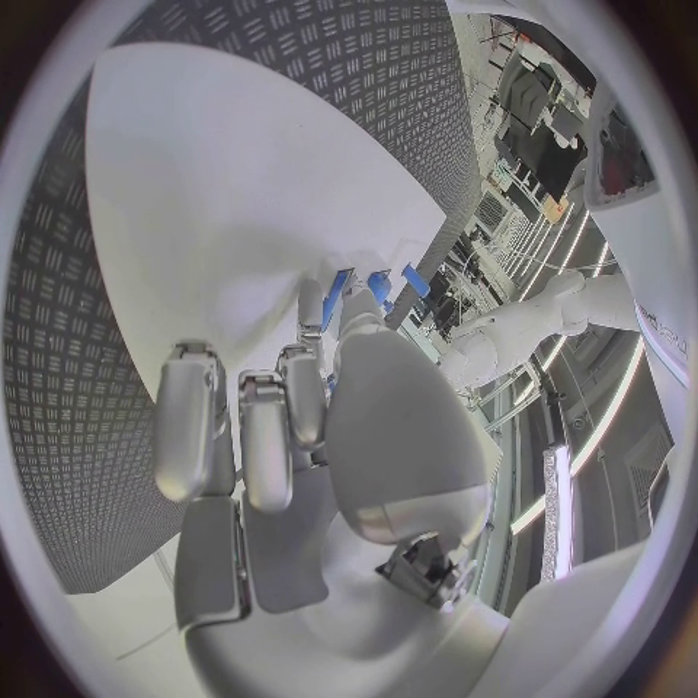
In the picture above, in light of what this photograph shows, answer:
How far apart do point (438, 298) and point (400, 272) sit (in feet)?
5.30

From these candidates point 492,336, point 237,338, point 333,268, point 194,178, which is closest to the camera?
point 194,178

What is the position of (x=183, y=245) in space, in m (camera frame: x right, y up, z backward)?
(-0.058, 0.031, -0.055)

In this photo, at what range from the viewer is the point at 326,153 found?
0.07 m

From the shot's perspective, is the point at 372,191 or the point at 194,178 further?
the point at 372,191

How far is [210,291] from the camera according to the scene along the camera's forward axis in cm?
7.6

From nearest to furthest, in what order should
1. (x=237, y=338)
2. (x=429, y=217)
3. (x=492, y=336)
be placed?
(x=237, y=338) < (x=429, y=217) < (x=492, y=336)

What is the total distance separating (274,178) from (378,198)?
8.5 centimetres

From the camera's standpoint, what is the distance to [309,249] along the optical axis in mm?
109

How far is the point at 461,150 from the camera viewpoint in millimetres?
162

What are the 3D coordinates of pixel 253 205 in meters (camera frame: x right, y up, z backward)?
(-0.036, 0.047, -0.068)

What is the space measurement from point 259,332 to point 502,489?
2713 millimetres

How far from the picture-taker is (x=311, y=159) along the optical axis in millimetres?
72

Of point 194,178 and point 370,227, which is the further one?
point 370,227

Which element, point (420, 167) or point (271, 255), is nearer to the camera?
point (271, 255)

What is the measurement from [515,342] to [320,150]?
411 millimetres

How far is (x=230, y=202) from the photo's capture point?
0.06 m

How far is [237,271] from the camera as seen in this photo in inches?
3.23

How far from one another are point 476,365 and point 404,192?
289 millimetres

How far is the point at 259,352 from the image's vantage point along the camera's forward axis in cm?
13.5

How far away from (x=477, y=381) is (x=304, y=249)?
35.8cm

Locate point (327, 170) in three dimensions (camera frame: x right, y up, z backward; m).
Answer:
(-0.007, 0.070, -0.082)

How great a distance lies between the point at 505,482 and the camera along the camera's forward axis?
62.74 inches
